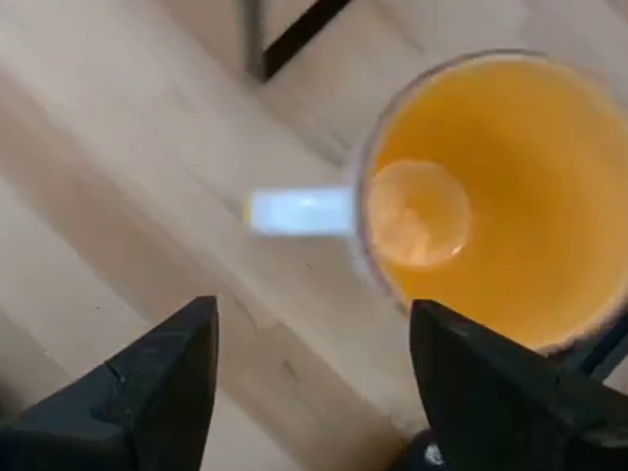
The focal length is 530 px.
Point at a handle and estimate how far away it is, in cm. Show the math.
Position in the image: (298, 211)
Opposite edges: (300, 188), (300, 236)
Apparent size = 236 − 188 = 48 px
Actual size ≈ 1.9 cm
Depth = focal length × actual size / apparent size = 530 × 1.9 / 48 = 21.0 cm
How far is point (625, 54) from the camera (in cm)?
21.7
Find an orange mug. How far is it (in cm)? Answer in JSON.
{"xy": [494, 210], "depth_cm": 20.0}
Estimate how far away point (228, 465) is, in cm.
21.8
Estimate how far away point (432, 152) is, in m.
0.20
